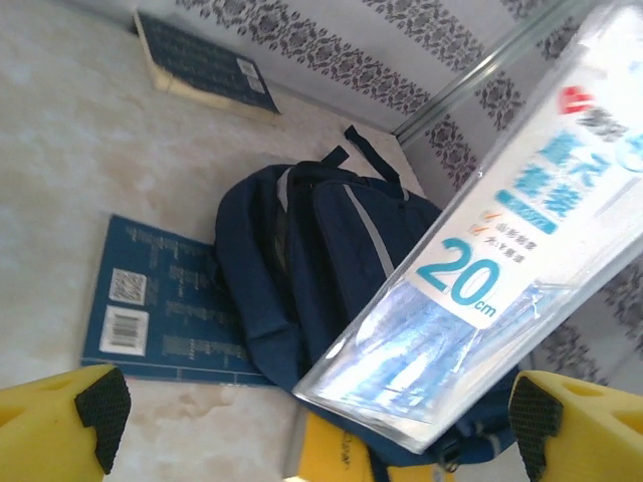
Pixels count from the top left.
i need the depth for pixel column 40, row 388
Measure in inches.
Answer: 3.1 in.
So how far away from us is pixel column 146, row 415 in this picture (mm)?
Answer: 277 mm.
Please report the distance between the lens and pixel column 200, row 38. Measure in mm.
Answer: 544 mm.
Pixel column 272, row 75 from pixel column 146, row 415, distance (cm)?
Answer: 55.7 cm.
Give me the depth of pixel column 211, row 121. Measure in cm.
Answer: 48.6 cm.
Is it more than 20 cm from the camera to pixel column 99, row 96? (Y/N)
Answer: Y.
